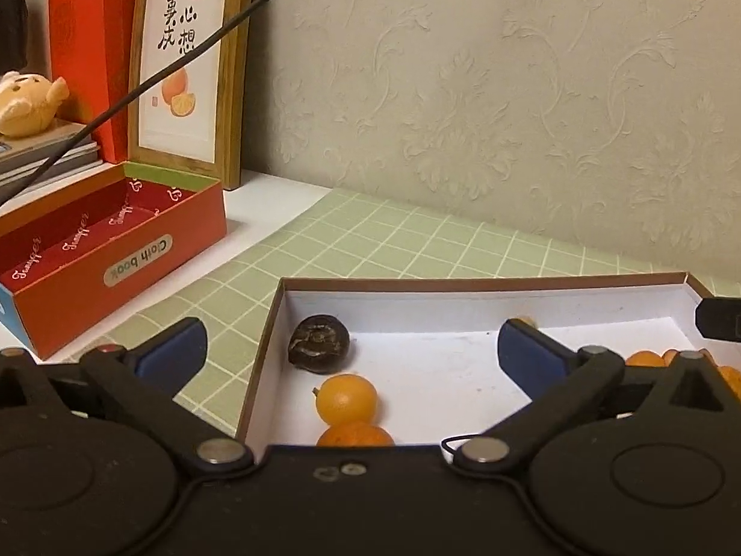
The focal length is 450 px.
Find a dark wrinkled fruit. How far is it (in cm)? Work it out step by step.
Pixel: (319, 342)
Endpoints: (290, 335), (348, 351)
Span in the image = √((348 − 290)² + (351 − 335)²) = 60 px
Actual span ≈ 3.8 cm
Distance = focal length × actual span / span in the image = 450 × 3.8 / 60 = 28.5 cm
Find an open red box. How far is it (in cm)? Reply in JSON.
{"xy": [95, 253], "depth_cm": 29.7}
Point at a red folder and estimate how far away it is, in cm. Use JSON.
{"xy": [92, 49], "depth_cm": 60.7}
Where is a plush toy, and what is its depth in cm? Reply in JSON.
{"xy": [20, 103], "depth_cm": 56.5}
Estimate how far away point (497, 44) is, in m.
0.42
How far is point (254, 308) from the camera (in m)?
0.33
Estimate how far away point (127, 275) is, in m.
0.33
